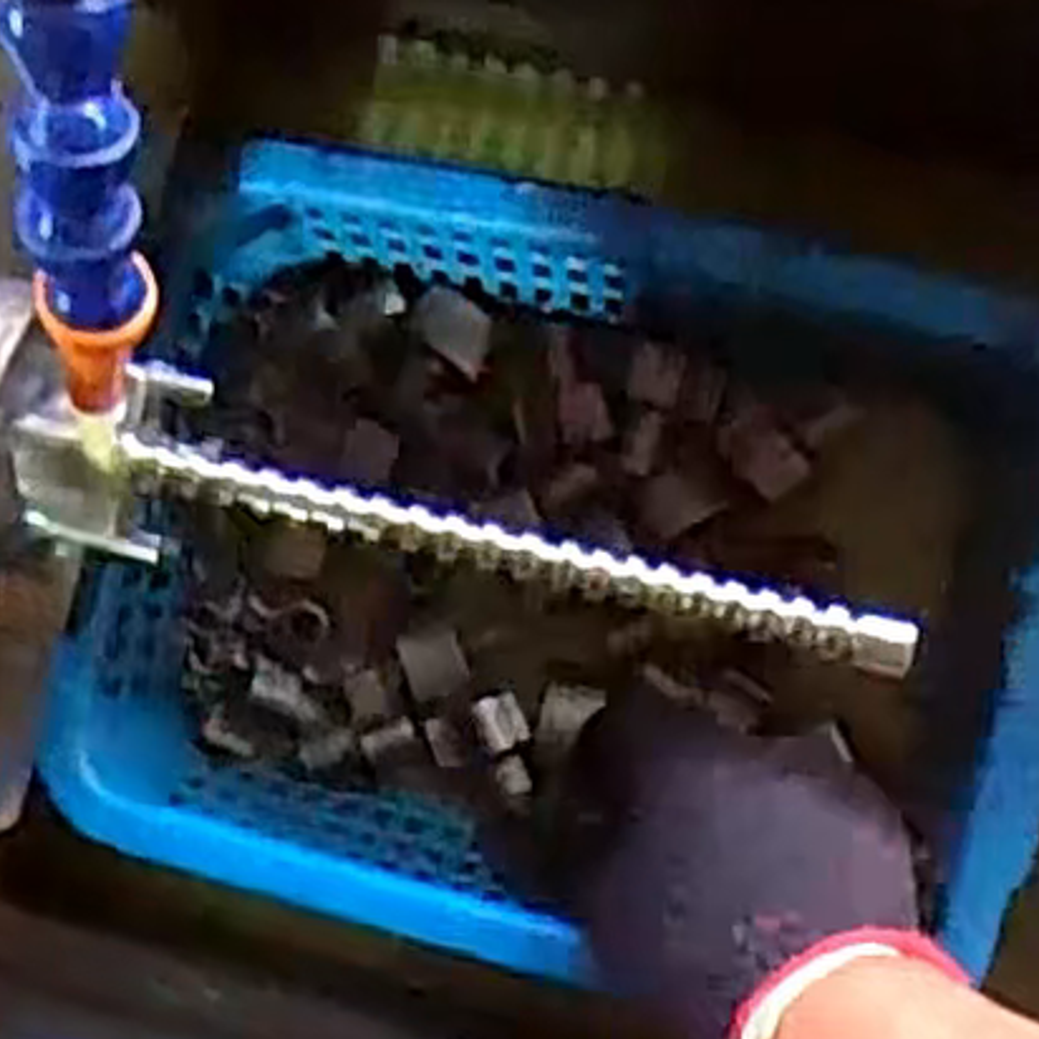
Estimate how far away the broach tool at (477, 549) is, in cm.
44.2
